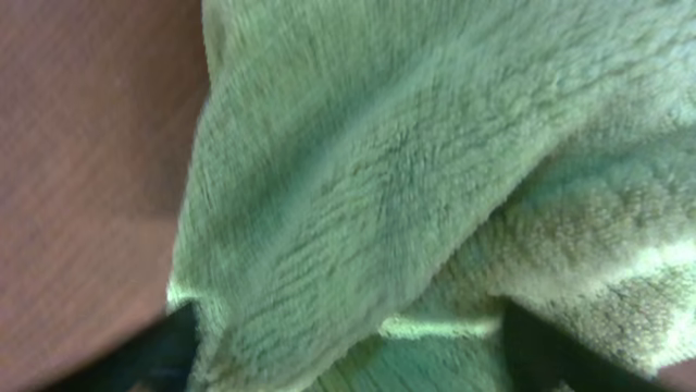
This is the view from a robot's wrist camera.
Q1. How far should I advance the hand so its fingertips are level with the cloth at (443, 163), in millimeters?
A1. ~16 mm

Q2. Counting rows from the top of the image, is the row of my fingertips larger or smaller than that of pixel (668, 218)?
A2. larger

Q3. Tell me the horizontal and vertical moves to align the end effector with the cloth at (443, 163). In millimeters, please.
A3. right 26 mm, up 40 mm

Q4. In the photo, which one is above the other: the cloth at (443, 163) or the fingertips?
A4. the cloth at (443, 163)

